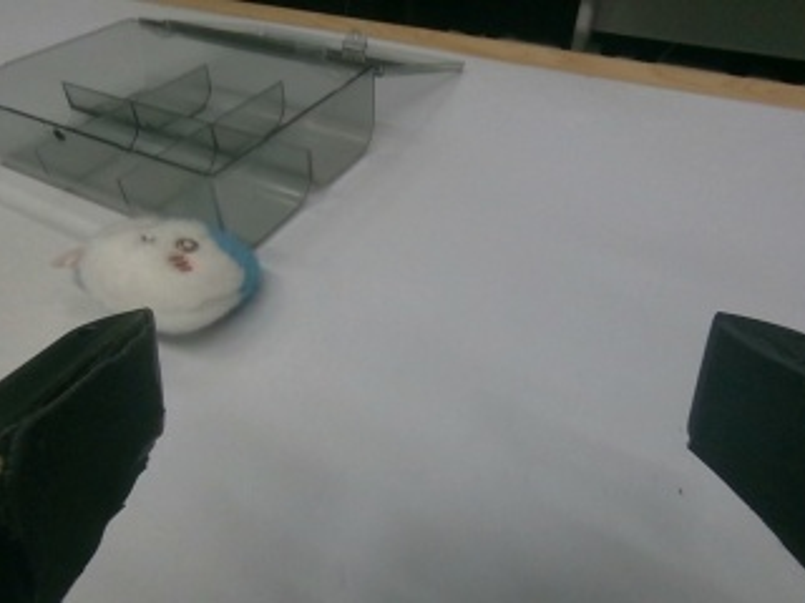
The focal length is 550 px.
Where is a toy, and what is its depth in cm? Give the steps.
Pixel: (164, 275)
Opposite edges: (95, 238), (239, 303)
Apparent size = √((239 − 95)² + (303 − 238)²) = 158 px
Real size ≈ 5.7 cm
Distance = focal length × real size / apparent size = 550 × 5.7 / 158 = 19.8 cm
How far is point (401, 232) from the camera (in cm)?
25.1
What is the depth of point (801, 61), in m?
1.325
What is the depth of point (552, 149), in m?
0.304
